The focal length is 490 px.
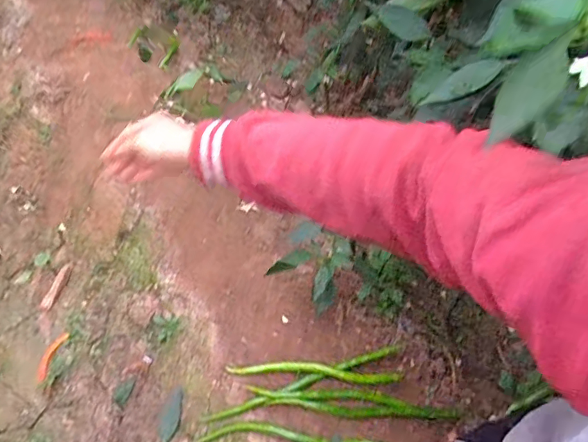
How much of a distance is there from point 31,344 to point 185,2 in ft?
3.112

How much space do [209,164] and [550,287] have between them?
313mm

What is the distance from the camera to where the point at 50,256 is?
0.970 m

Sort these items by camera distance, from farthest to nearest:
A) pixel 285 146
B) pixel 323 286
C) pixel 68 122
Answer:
1. pixel 68 122
2. pixel 323 286
3. pixel 285 146

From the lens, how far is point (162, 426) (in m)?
0.808

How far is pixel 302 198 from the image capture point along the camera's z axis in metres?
0.449

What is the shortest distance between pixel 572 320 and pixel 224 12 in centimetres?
126.3

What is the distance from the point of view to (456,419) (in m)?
0.790

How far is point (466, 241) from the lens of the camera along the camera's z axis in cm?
32.4

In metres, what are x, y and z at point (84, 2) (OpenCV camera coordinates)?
(-0.553, -0.577, 1.289)

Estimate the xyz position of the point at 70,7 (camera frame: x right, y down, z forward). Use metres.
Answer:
(-0.591, -0.565, 1.294)

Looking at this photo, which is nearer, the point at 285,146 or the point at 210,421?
the point at 285,146

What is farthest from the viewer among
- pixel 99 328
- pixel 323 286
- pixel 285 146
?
pixel 99 328

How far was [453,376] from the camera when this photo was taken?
0.876 metres

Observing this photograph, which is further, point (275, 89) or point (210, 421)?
point (275, 89)

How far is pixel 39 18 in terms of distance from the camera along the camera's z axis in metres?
1.244

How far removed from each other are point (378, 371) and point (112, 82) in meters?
0.844

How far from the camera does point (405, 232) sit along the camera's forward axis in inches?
16.28

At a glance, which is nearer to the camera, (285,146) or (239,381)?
(285,146)

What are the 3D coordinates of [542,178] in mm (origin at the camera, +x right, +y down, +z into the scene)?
(150, -26, 296)

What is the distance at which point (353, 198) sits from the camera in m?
0.422

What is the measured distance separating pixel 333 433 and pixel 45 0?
4.143 ft

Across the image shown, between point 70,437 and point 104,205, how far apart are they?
17.30 inches
